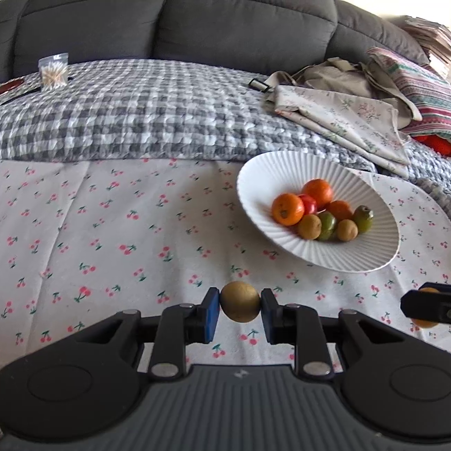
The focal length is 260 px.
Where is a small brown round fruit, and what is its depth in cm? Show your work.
Position in the image: (239, 301)
Edge pixels: (240, 281), (240, 322)
Span in the image = 322 - 281 = 41 px
Real span ≈ 2.3 cm
Depth = focal length × real span / span in the image = 260 × 2.3 / 41 = 14.6 cm
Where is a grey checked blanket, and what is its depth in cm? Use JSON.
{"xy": [140, 115], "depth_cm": 34.3}
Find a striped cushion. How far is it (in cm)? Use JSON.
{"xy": [431, 94], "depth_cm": 49.7}
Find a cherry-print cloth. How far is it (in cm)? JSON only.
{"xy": [105, 243], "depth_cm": 24.5}
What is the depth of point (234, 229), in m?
0.29
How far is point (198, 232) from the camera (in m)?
0.28
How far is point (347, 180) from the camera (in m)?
0.36
